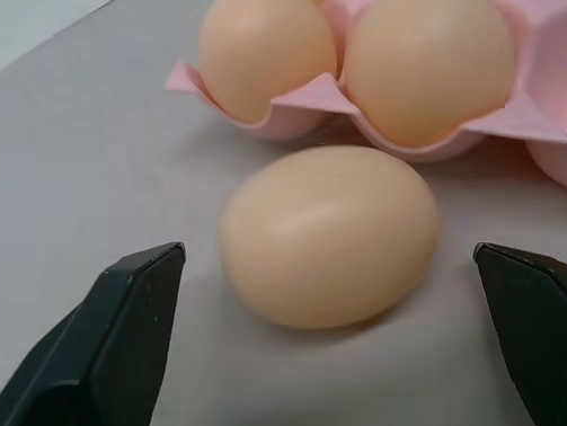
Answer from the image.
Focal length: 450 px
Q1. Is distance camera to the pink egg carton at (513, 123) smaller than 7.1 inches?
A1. Yep

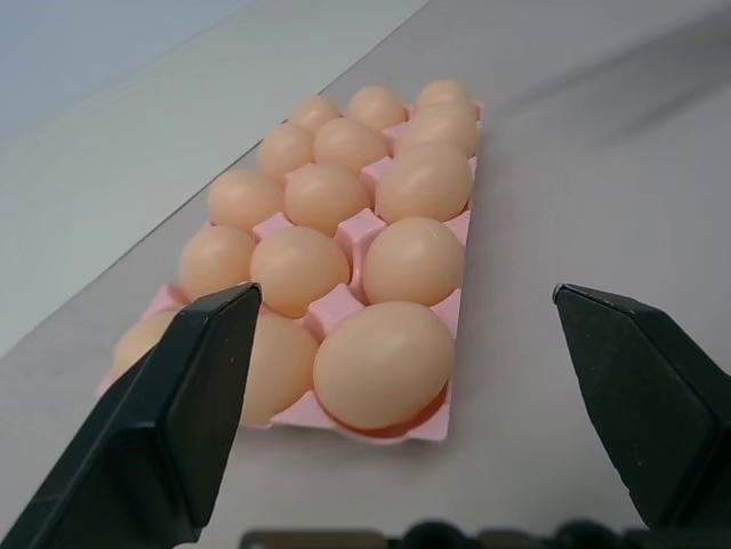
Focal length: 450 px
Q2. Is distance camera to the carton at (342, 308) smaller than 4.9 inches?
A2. Nope

